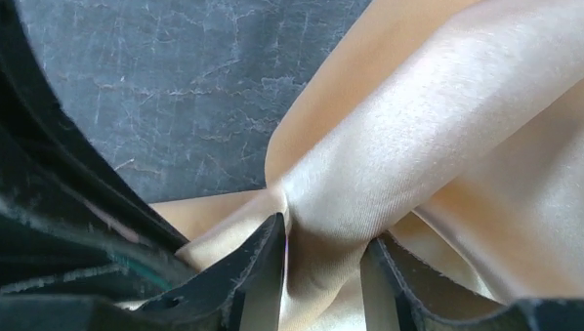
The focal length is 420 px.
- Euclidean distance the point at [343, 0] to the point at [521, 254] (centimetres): 13
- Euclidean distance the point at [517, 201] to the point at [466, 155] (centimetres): 4
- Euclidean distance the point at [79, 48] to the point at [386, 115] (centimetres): 28
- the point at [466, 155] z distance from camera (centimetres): 12
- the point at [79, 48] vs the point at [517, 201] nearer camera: point at [517, 201]
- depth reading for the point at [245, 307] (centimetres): 8
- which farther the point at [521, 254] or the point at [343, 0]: point at [343, 0]
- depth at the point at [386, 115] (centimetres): 12
